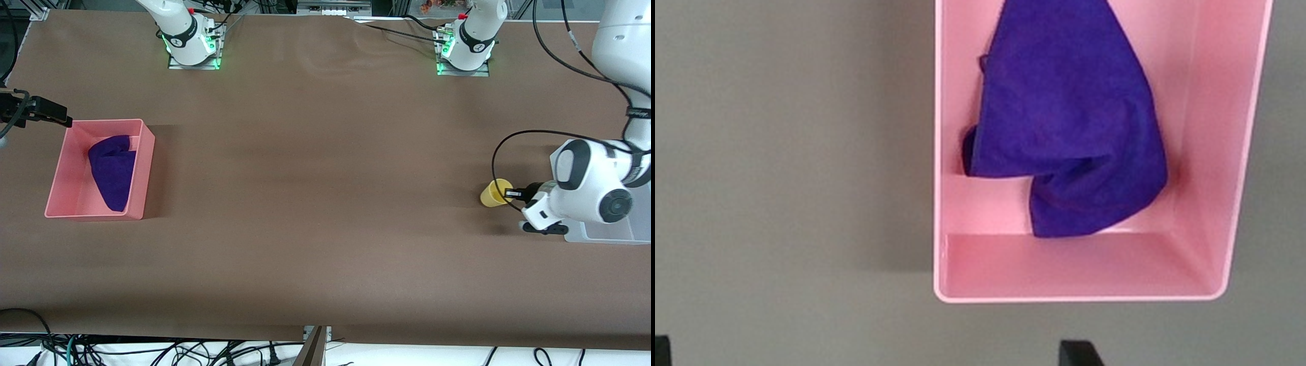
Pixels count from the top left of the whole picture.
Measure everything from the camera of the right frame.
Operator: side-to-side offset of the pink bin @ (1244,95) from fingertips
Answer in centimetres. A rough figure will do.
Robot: 26 cm to the right
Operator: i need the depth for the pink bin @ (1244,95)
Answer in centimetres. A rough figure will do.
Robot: roughly 50 cm
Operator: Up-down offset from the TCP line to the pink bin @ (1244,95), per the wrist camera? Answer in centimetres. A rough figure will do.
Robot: 4 cm up
